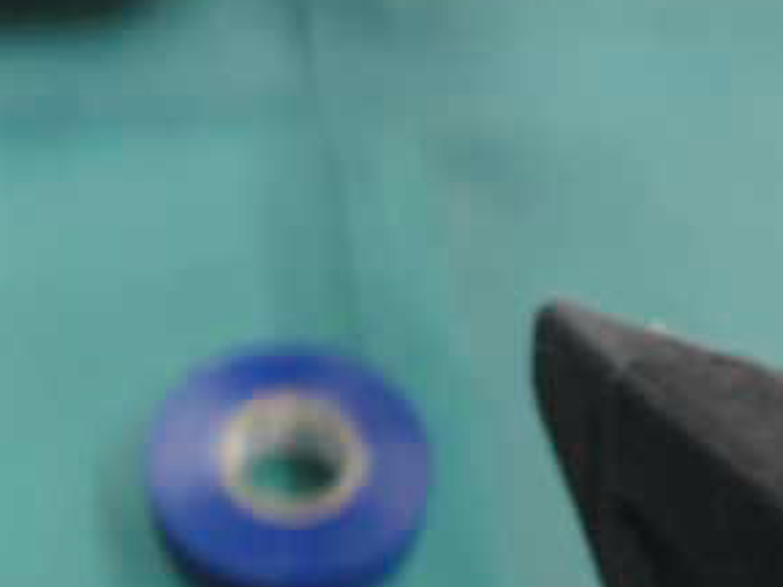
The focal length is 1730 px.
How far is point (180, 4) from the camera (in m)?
0.61
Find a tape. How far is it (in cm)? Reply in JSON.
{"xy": [297, 406], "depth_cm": 46.5}
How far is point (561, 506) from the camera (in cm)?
46.8
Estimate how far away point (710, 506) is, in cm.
11.4
